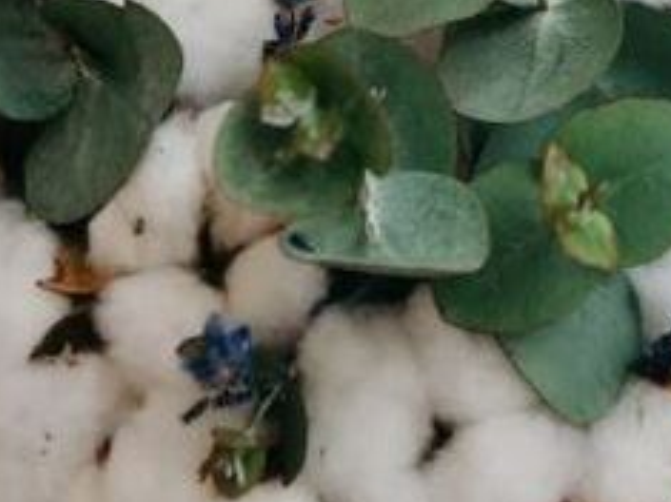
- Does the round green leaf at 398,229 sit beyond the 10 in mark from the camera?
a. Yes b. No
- a. Yes
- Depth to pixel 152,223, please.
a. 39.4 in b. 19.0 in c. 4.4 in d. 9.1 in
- b. 19.0 in
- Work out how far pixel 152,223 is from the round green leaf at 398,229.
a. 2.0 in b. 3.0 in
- a. 2.0 in
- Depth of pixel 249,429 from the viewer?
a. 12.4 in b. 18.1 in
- b. 18.1 in
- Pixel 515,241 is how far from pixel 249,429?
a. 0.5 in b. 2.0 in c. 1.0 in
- b. 2.0 in
